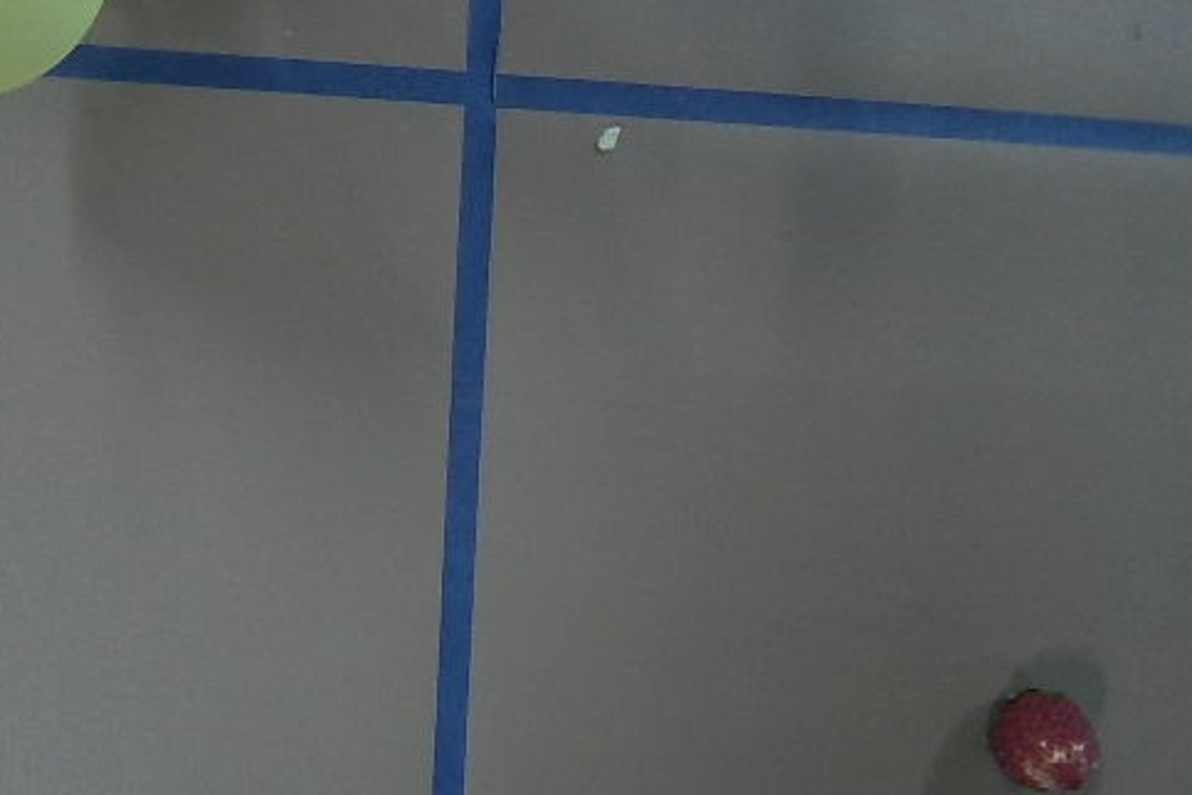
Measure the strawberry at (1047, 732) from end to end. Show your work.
Actual size: about 3.0 cm
Opposite edges: (1034, 789), (1057, 695)
Apparent size = sqrt((1057 - 1034)^2 + (789 - 695)^2) = 97 px
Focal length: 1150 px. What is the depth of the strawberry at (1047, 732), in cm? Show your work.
Distance = focal length * actual size / apparent size = 1150 * 3.0 / 97 = 35.6 cm
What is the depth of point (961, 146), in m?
0.356
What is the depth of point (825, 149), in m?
0.352
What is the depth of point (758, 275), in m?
0.353
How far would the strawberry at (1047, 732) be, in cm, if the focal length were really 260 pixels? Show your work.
Distance = focal length * actual size / apparent size = 260 * 3.0 / 97 = 8.0 cm
